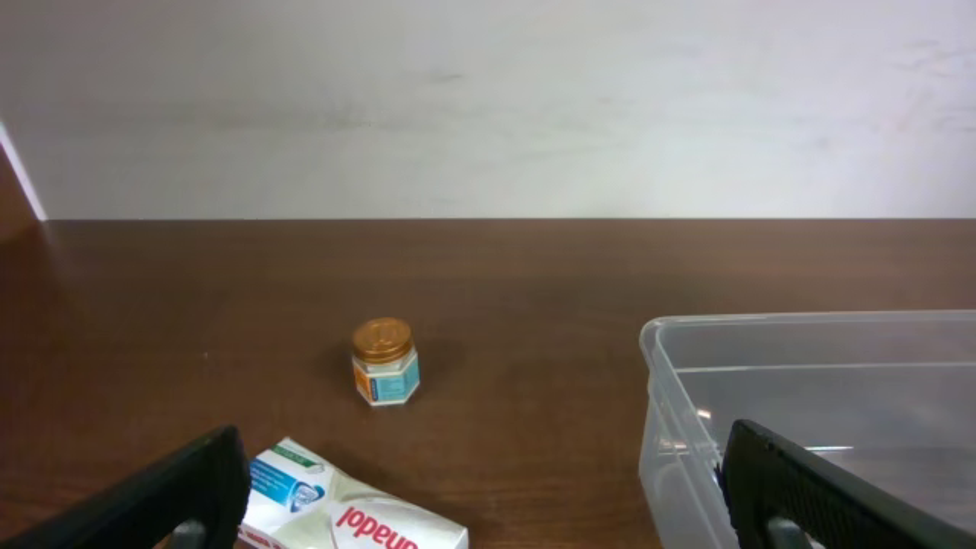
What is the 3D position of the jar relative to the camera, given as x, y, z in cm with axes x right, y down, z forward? -6.8, 5.0, 32.4
